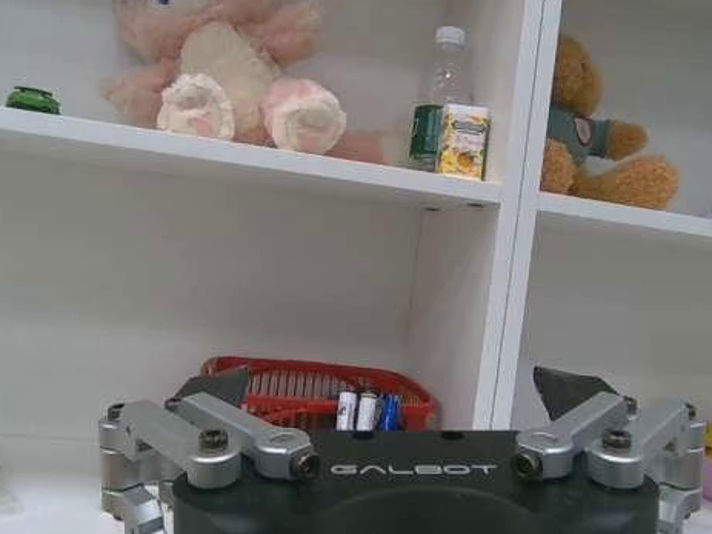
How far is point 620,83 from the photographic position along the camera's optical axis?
33.62 inches

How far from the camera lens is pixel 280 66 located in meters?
0.663

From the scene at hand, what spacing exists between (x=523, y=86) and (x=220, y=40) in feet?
1.037

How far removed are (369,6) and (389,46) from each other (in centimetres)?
5.7

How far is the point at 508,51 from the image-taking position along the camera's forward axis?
23.07 inches

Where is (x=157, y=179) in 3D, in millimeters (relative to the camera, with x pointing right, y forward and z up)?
(-239, 724, 106)

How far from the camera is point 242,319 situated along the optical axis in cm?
75.4

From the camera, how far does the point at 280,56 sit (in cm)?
64.9

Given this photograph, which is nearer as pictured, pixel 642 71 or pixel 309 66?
pixel 309 66

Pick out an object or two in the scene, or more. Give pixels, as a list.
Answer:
- red basket (317, 394)

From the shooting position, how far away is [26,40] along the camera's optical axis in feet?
2.242

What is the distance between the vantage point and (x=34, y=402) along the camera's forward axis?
711 mm

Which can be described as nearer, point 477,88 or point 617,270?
point 477,88

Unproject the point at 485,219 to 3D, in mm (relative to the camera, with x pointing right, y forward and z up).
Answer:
(129, 597, 48)

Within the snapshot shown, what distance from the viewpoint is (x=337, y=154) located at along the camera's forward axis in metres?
0.700

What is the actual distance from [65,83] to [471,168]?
478 mm

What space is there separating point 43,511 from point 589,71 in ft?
2.444

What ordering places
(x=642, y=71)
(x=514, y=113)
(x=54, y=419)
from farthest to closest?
1. (x=642, y=71)
2. (x=54, y=419)
3. (x=514, y=113)
